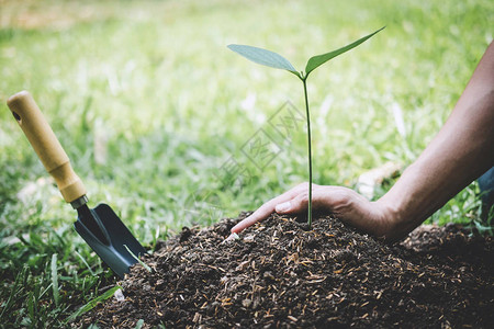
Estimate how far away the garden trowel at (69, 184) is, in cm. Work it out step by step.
Opposite edges: (7, 100), (130, 267)
True size ≈ 24.0 cm
Apparent size = √((130 - 7)² + (267 - 100)²) = 207 px
Focal length ≈ 750 px
Depth = focal length · true size / apparent size = 750 · 24.0 / 207 = 87.0 cm
